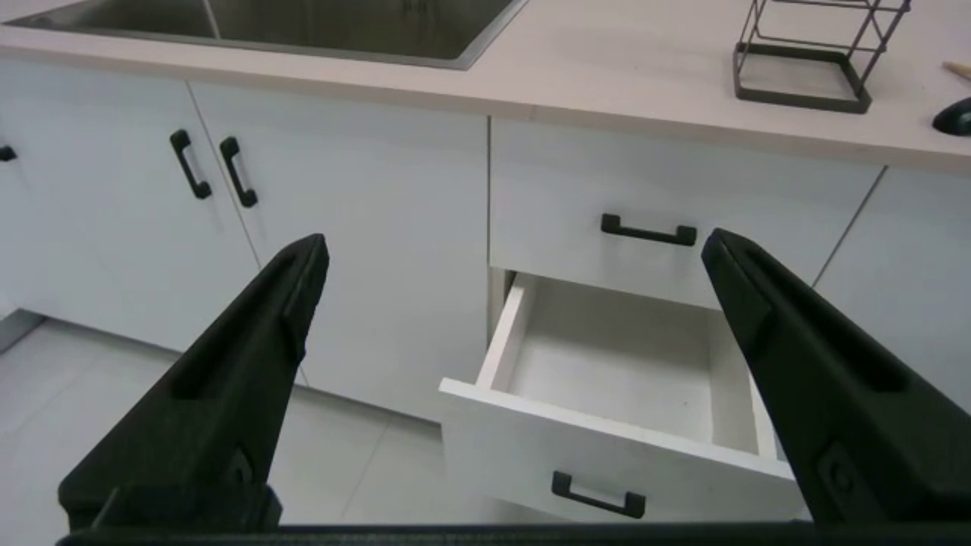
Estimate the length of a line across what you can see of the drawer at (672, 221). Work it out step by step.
Physical size ≈ 36.6 cm
Edge pixels: (491, 198), (837, 243)
Size in the image = √((837 - 491)² + (243 - 198)²) = 349 px
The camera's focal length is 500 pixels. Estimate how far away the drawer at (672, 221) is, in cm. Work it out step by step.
Distance from the camera = focal length · physical size / size in the image = 500 · 36.6 / 349 = 52.4 cm
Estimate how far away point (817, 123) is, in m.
0.46
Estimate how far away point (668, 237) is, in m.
0.53
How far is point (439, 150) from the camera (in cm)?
56.2
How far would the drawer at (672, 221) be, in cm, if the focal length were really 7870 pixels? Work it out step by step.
Distance from the camera = focal length · physical size / size in the image = 7870 · 36.6 / 349 = 825.3 cm
